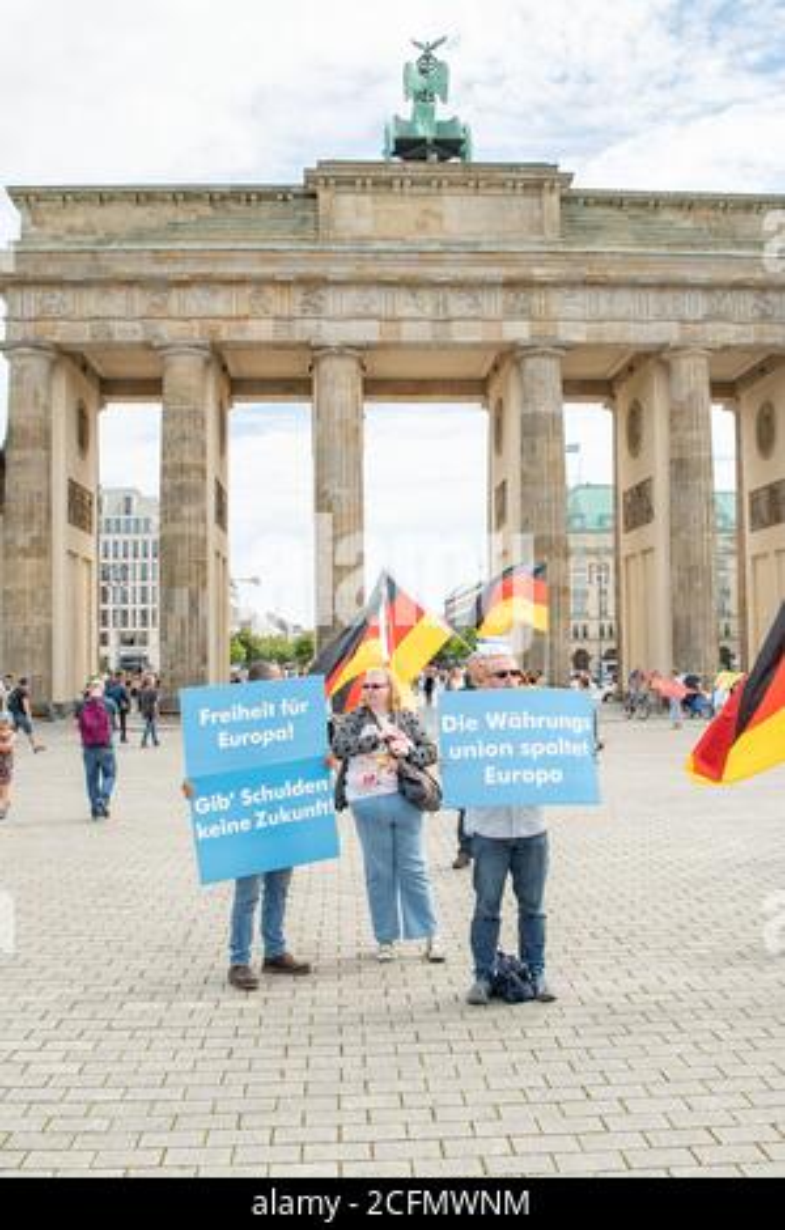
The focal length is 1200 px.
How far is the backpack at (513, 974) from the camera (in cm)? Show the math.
Edge pixels: (511, 953), (511, 1004)
Actual span ~ 31.0 cm
Span in pixels = 1004 - 953 = 51 px
Distance = focal length * actual span / span in pixels = 1200 * 31.0 / 51 = 729.4 cm
